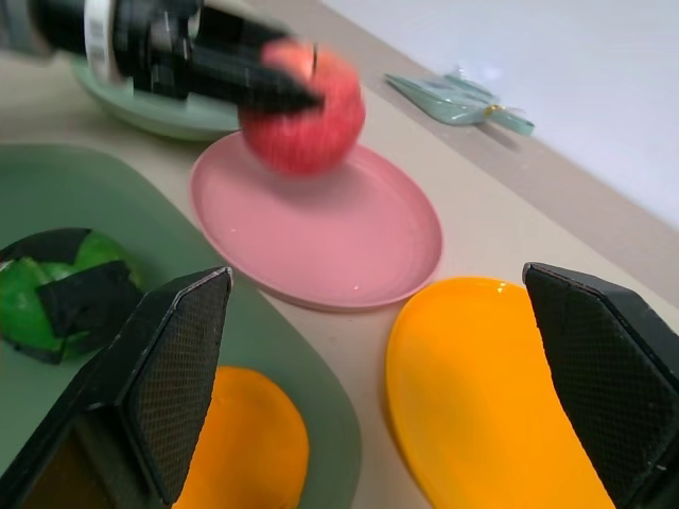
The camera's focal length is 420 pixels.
Tell me how far into the scene the surface at <258, 280> sits, measured from the camera. In centimetres, please.
=> 25.3 cm
How far is the surface at <397, 120> from the surface at <657, 442>? In centimetres, please.
=> 48.7 cm
Depth check: is the surface at <534, 302> in front of the surface at <406, 358> from the camera's point of view? Yes or no?
=> yes
Is the distance from the camera to the surface at <485, 70> greater than the distance to the surface at <397, 120>? Yes or no?
=> yes
